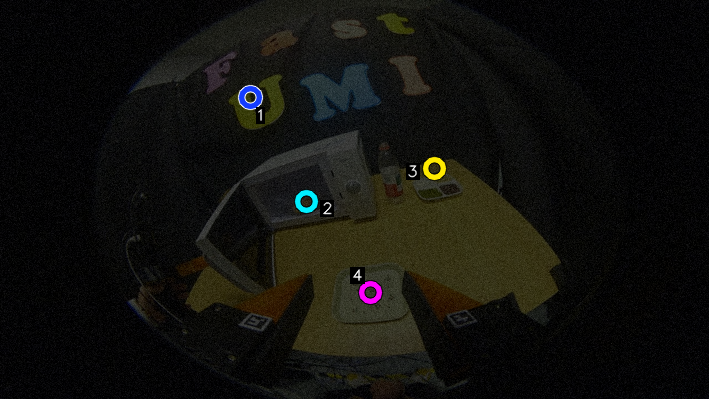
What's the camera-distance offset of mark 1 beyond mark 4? around 30.5 cm
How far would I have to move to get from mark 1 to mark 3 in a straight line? around 99.4 cm
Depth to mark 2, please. around 59.8 cm
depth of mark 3 around 71.6 cm
